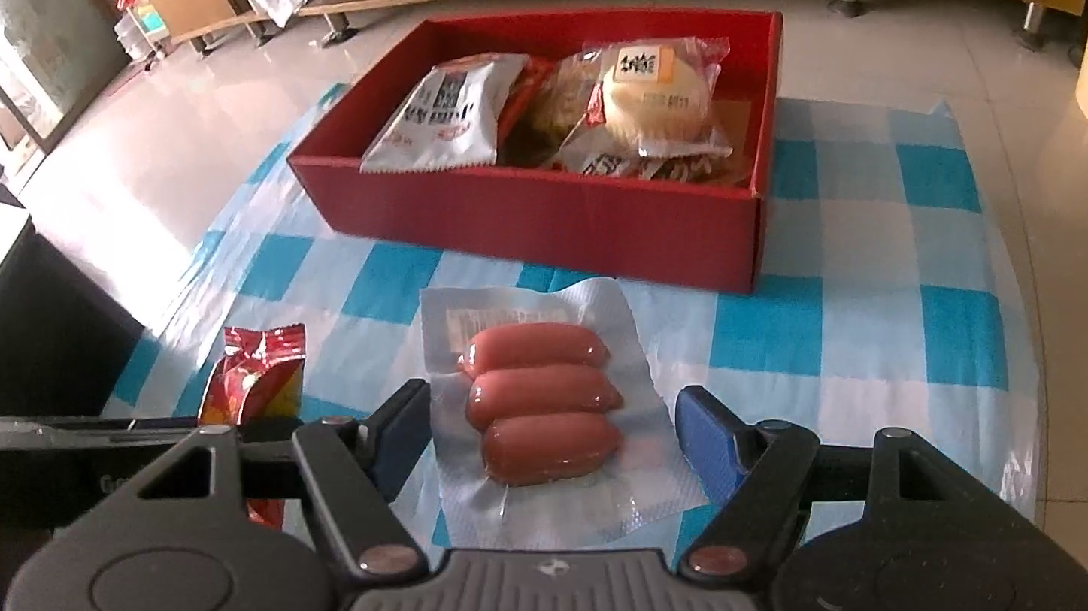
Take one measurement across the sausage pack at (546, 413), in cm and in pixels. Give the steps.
Actual size ≈ 5.8 cm
Endpoints: (432, 425), (662, 401)
Apparent size = √((662 - 432)² + (425 - 401)²) = 231 px
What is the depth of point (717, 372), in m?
0.256
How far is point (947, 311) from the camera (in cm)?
23.7
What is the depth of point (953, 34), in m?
0.743
